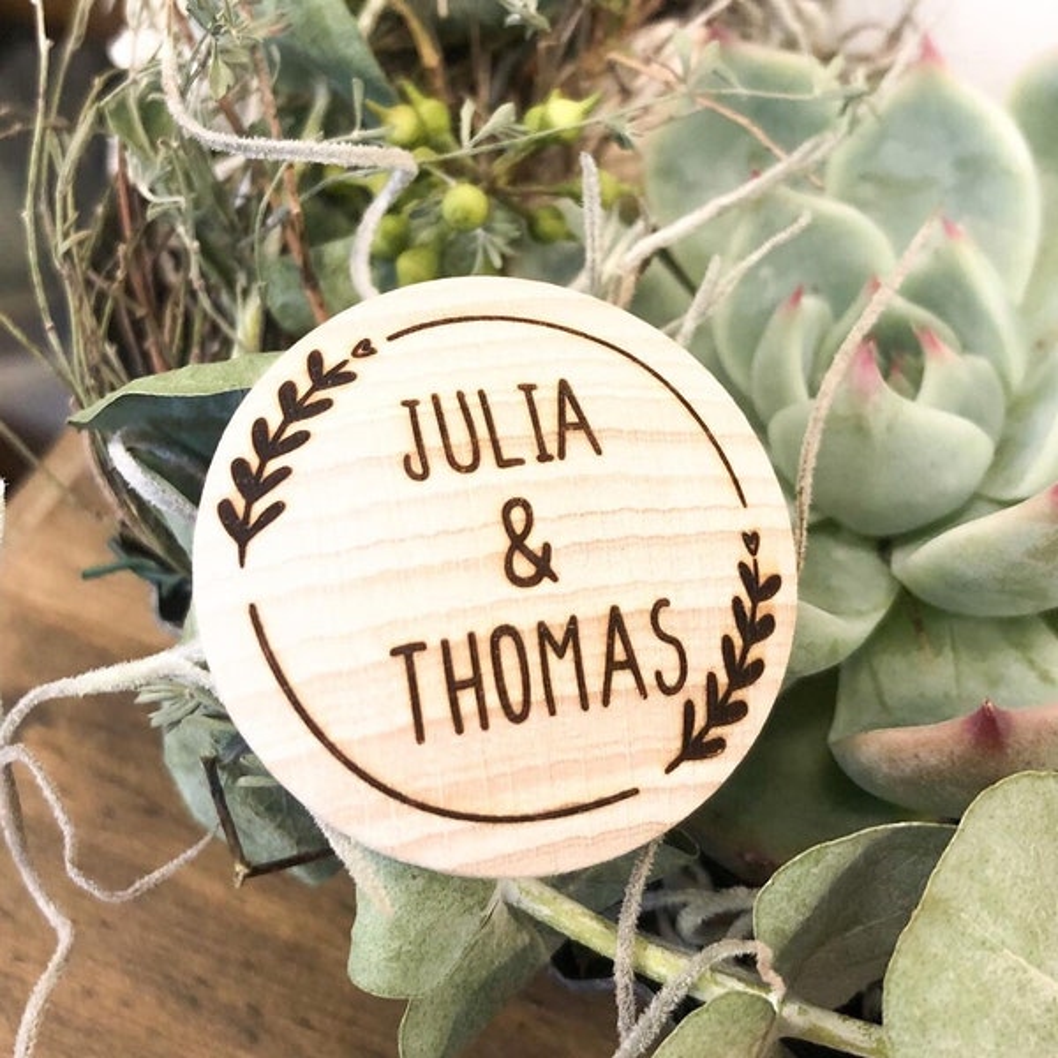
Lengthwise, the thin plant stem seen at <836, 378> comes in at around 3.3 cm.
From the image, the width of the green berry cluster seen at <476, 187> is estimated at 2.3 cm.
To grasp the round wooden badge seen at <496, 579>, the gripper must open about 4.7 cm.
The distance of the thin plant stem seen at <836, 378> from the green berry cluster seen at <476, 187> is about 4.9 cm.
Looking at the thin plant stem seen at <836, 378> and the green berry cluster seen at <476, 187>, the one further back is the green berry cluster.
